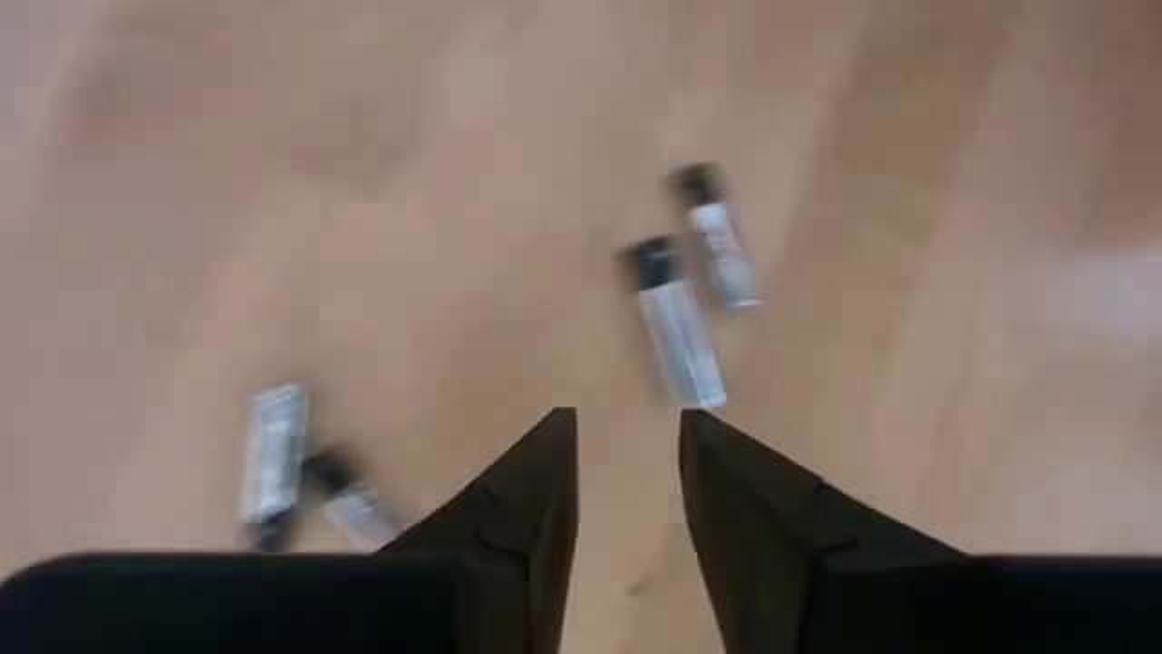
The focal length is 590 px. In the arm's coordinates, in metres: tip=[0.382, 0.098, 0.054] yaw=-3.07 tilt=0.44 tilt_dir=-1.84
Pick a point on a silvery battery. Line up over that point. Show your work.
Silvery battery: at (687, 360)
Where the gripper would land: (591, 414)
Gap right in the picture ≈ 0.025 m
Gap up in the picture ≈ 0.015 m
Picture right, in the arm's axes = (cos(yaw), sin(yaw)) = (cos(-3.07), sin(-3.07)) = (-0.997, -0.072)
Picture up, in the arm's axes = (-sin(yaw), cos(yaw)) = (0.072, -0.997)
Move = gap right × picture right + gap up × picture up = 0.025 × (-0.997, -0.072) + 0.015 × (0.072, -0.997) = (-0.024, -0.017) m
Goal = tip + move = (0.382, 0.098) + (-0.024, -0.017) = (0.358, 0.081) m
Distance to move = √((-0.024)² + (-0.017)²) = 0.029 m
Already lined up (within 0.02 m)? 0.029 ≥ 0.02, so no
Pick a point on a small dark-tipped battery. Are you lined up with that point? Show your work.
Small dark-tipped battery: at (696, 180)
Where the gripper would land: (591, 414)
Gap right in the picture ≈ 0.029 m
Gap up in the picture ≈ 0.066 m
Picture right, in the arm's axes = (cos(yaw), sin(yaw)) = (cos(-3.07), sin(-3.07)) = (-0.997, -0.072)
Picture up, in the arm's axes = (-sin(yaw), cos(yaw)) = (0.072, -0.997)
Move = gap right × picture right + gap up × picture up = 0.029 × (-0.997, -0.072) + 0.066 × (0.072, -0.997) = (-0.024, -0.068) m
Goal = tip + move = (0.382, 0.098) + (-0.024, -0.068) = (0.358, 0.030) m
Distance to move = √((-0.024)² + (-0.068)²) = 0.072 m
Lined up (within 0.02 m)? 0.072 ≥ 0.02, so no
